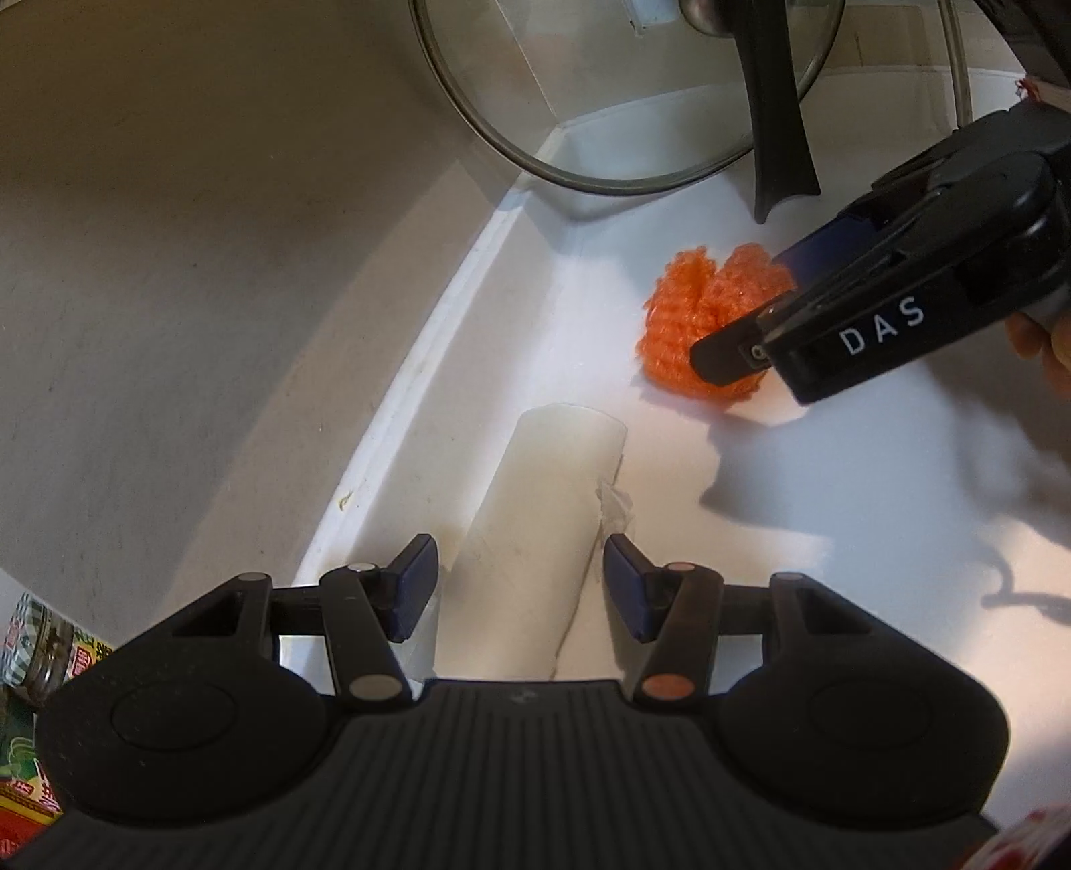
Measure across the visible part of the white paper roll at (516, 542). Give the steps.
Actual size ≈ 4.3 cm
Endpoints: (469, 528), (587, 564)
Size in pixels = √((587 − 469)² + (564 − 528)²) = 123 px
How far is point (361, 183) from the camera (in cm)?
18.4
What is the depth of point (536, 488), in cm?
17.5
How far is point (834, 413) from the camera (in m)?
0.166
